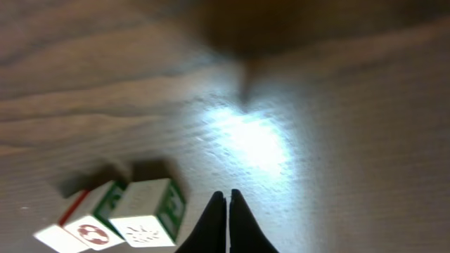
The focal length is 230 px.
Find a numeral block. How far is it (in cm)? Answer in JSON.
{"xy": [145, 218], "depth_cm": 12.6}
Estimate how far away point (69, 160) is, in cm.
15.4
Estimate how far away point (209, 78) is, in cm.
11.0
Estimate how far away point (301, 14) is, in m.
0.091
